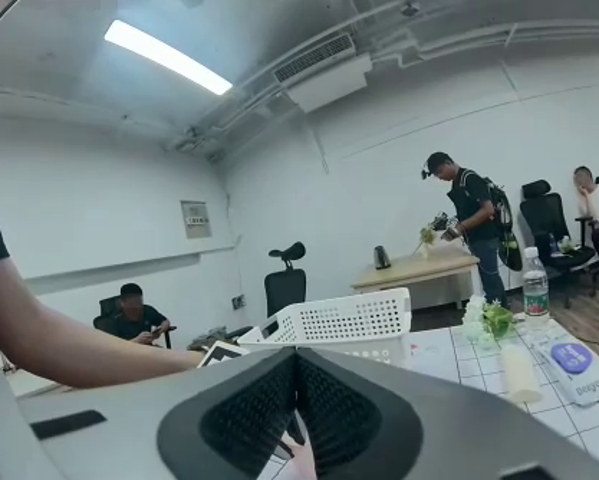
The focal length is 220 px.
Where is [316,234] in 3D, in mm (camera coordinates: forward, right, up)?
(2982, 239, 71)

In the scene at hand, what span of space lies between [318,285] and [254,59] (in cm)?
303.4

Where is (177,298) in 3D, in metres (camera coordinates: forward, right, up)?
(2.587, -1.616, -0.763)

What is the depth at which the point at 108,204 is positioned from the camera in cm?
201.4

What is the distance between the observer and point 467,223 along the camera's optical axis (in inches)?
59.76

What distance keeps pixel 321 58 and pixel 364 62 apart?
0.471 metres

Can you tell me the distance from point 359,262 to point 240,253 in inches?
79.06

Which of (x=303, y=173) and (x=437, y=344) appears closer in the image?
(x=437, y=344)

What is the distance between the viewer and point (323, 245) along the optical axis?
2.942m

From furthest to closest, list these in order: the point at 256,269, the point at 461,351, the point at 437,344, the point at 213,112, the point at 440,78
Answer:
1. the point at 256,269
2. the point at 213,112
3. the point at 440,78
4. the point at 437,344
5. the point at 461,351

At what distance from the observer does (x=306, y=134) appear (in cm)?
294.9

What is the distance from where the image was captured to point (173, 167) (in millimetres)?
2908

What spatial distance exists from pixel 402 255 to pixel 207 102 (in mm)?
3193

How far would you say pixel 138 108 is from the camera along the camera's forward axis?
209.0 centimetres

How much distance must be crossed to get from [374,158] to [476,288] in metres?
1.887

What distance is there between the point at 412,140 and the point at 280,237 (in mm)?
2228

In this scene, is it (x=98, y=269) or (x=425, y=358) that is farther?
(x=98, y=269)

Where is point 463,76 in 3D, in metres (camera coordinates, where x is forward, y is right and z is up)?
(1.957, 2.034, 2.047)

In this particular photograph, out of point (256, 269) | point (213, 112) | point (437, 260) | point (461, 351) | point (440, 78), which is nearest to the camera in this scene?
point (461, 351)

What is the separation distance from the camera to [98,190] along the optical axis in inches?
75.71

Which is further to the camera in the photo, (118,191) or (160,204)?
(160,204)

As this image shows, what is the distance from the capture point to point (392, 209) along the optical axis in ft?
8.280

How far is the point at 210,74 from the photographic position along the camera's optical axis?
5.507 ft
